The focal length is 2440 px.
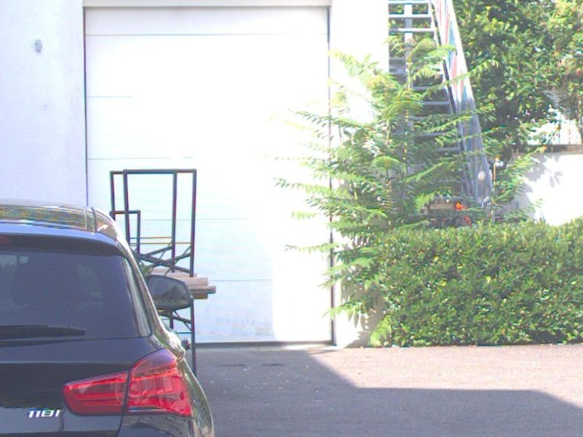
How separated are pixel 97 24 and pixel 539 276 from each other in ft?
16.5

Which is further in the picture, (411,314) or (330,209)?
(330,209)

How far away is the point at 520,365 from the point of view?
19497 mm

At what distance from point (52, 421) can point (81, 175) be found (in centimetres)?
1605

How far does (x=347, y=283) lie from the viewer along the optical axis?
78.6ft

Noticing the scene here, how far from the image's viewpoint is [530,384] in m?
17.9

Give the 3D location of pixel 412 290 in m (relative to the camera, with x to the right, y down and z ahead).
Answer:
(1.10, 0.65, 22.07)

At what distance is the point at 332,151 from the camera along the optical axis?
2437cm

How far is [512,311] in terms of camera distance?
71.5 feet

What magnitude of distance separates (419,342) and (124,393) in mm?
14876

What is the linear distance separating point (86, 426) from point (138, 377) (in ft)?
0.78

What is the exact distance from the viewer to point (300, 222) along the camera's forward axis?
2439 centimetres

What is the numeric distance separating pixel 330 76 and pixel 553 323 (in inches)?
156

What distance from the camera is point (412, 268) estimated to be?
21990 millimetres

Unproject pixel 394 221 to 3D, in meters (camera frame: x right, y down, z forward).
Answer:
(1.00, 0.03, 23.66)

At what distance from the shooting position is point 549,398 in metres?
16.6

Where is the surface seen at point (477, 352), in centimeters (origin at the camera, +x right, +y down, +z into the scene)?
(159, 114, 2077)

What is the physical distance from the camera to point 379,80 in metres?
23.7

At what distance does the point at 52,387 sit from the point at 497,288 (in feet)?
47.1
